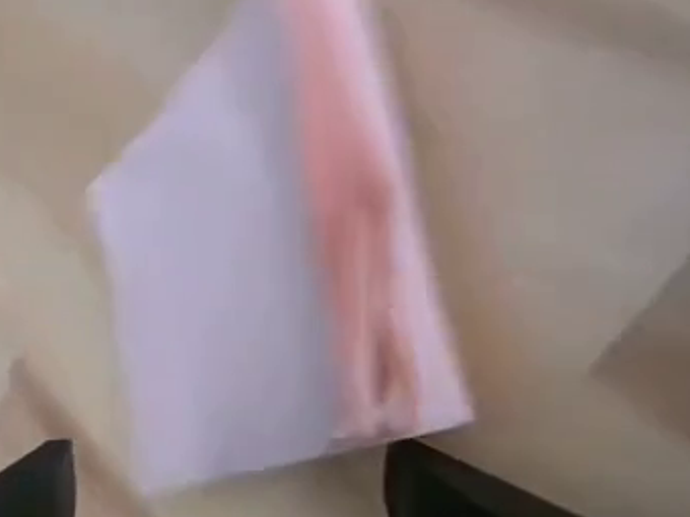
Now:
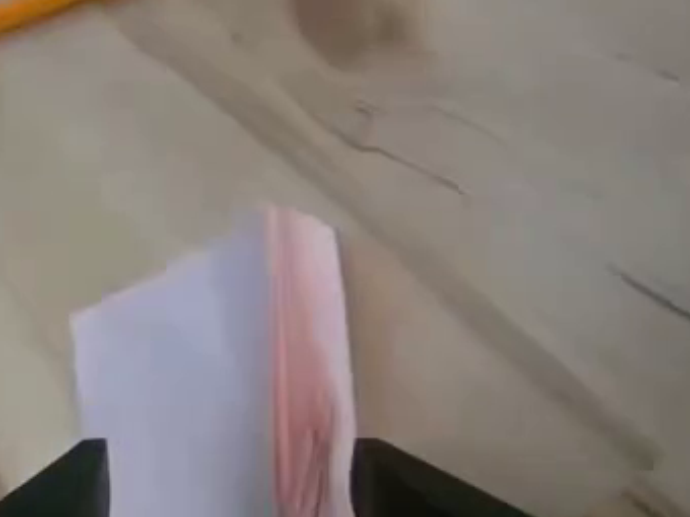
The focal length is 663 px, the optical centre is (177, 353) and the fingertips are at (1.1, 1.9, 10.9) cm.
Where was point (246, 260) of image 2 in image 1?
[265, 45]
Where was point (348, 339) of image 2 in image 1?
[399, 108]
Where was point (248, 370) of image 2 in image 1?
[291, 174]
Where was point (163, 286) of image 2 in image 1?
[181, 115]
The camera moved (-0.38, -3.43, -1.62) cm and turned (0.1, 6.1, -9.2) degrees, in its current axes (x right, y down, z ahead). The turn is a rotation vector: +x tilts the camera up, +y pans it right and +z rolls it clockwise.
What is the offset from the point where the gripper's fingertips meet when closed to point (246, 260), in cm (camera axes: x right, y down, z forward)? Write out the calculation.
Same point in image 1: (265, 45)
Lens distortion: small
Corrected for the turn = (265, 45) rotated by (-0.1, -6.1, 9.2) degrees = (241, 62)
Disparity in y = 62 - 260 = -198 px
Pixels from centre = 62 - 353 = -291 px
Depth = (focal length * move down - pixels from centre * move ahead) / disparity = (663 * (-3.43) - (-291) * (-1.62)) / (-198) = (-2274.09 - 471.42) / (-198) = -2745.51 / (-198) = 13.9 cm
Right of the camera = (x - centre x) * depth / focal length = (246 - 177) * 13.9 / 663 = 1.4 cm
Down from the camera = (y - centre y) * depth / focal length = (260 - 353) * 13.9 / 663 = -1.9 cm
From the fingertips = (right, down, depth) - fingertips = (1.4, -1.9, 13.9) - (1.1, 1.9, 10.9) = (0.3, -3.8, 3.0) cm
Would the fingertips close on that exact spot? no
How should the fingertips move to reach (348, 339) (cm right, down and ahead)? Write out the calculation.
Same point in image 1: (399, 108)
Lens distortion: small
Corrected for the turn = (399, 108) rotated by (-0.1, -6.1, 9.2) degrees = (358, 149)
Disparity in y = 149 - 339 = -190 px
Pixels from centre = 149 - 353 = -204 px
Depth = (focal length * move down - pixels from centre * move ahead) / disparity = (663 * (-3.43) - (-204) * (-1.62)) / (-190) = (-2274.09 - 330.48) / (-190) = -2604.57 / (-190) = 13.7 cm
Right of the camera = (x - centre x) * depth / focal length = (348 - 177) * 13.7 / 663 = 3.5 cm
Down from the camera = (y - centre y) * depth / focal length = (339 - 353) * 13.7 / 663 = -0.3 cm
From the fingertips = (right, down, depth) - fingertips = (3.5, -0.3, 13.7) - (1.1, 1.9, 10.9) = (2.4, -2.2, 2.8) cm
Would the fingertips close on that exact spot? no
